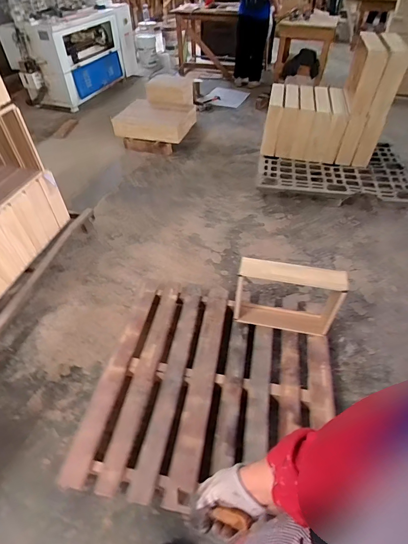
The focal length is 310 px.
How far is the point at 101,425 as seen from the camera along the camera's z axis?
1.26 meters

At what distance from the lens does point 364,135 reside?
2.43 m

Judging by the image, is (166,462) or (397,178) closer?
(166,462)

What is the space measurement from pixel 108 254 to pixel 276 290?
1.05 metres

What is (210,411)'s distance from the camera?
1.26 metres

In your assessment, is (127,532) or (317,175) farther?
(317,175)

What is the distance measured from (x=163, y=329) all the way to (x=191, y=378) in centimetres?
28.7

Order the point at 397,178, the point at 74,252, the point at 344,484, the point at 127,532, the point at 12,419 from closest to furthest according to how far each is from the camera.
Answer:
the point at 344,484
the point at 127,532
the point at 12,419
the point at 74,252
the point at 397,178

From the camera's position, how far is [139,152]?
274.7cm

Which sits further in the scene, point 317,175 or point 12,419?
point 317,175

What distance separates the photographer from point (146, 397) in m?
1.34

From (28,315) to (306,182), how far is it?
2083 mm

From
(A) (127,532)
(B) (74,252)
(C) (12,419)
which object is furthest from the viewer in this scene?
(B) (74,252)

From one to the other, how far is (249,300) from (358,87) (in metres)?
1.82

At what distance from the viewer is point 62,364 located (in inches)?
59.15

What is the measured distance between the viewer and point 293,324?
1520 millimetres

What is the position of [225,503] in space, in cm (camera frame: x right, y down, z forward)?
(3.4, 35.7, 48.6)

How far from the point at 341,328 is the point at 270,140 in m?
1.66

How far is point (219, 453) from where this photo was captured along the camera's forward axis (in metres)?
1.17

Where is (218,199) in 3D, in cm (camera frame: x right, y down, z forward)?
(11.2, -54.7, 238.5)

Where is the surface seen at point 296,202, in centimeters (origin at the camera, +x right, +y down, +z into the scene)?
(72.0, -54.4, 245.0)

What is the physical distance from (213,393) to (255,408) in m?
0.18

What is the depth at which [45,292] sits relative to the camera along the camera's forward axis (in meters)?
1.77
